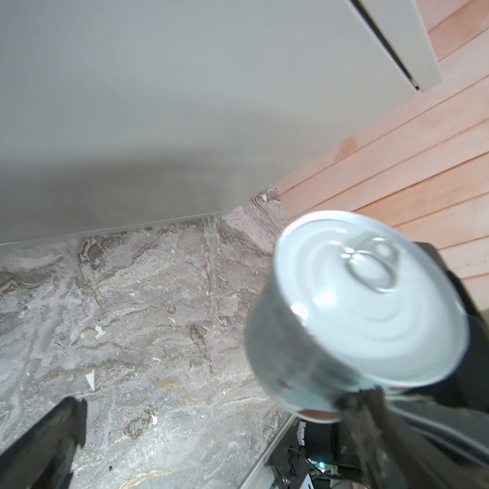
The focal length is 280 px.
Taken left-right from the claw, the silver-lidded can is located 5 centimetres right.
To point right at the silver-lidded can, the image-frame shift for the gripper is up.
